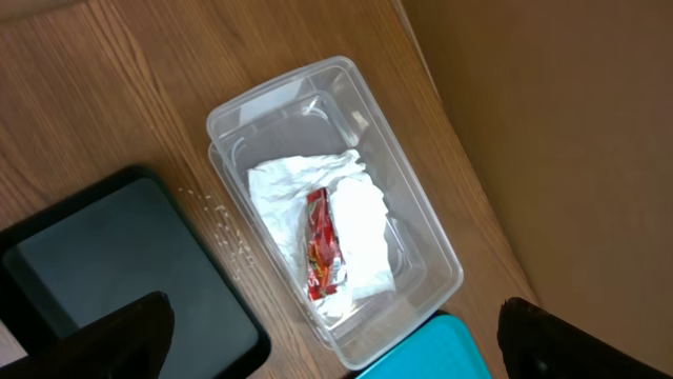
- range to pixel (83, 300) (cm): 37
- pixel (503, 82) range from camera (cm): 47
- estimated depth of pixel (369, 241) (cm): 47
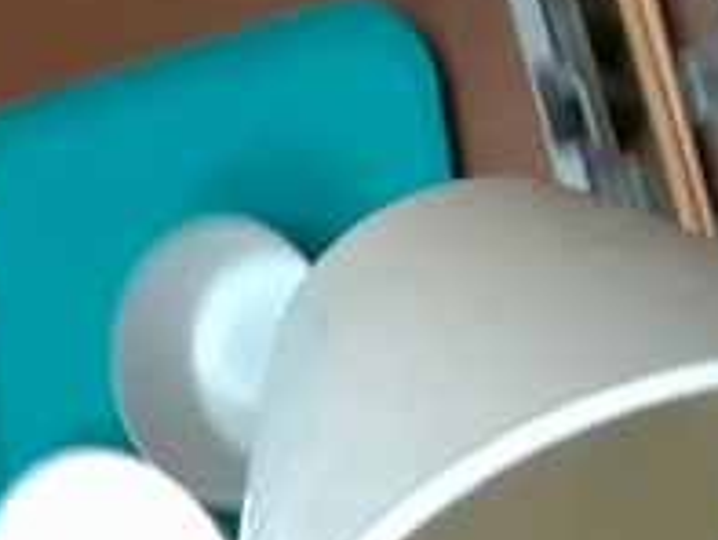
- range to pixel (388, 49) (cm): 52
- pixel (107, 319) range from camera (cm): 59
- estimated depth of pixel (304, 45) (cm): 54
